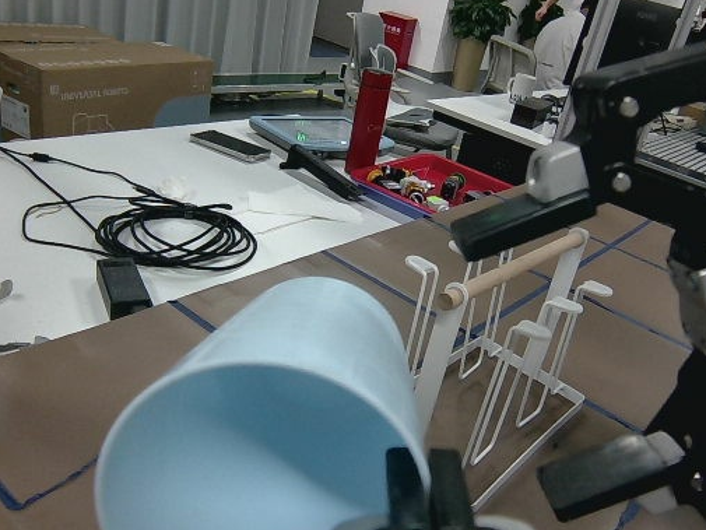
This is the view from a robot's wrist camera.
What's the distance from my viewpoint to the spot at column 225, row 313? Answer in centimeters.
Approximately 70.2 centimeters.
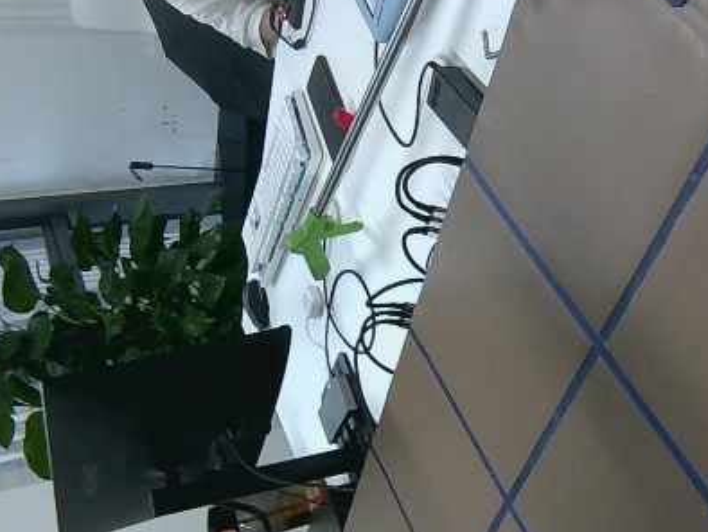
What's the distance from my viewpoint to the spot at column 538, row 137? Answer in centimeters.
Approximately 67.7 centimeters.
